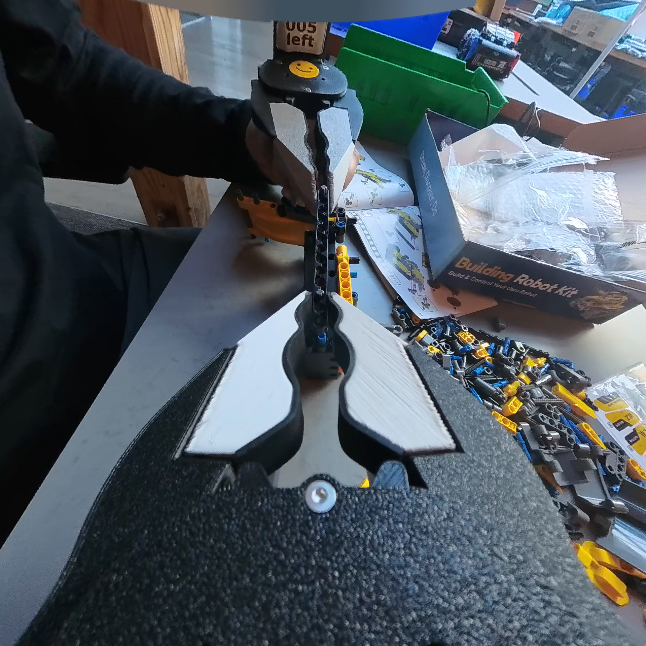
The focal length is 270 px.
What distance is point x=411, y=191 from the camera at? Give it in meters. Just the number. 0.389
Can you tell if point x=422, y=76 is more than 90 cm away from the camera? no
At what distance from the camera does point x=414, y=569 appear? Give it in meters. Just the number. 0.043
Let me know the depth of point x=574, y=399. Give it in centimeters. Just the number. 25.0
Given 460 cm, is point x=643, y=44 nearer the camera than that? yes
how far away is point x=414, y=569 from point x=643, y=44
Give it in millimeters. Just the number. 3531
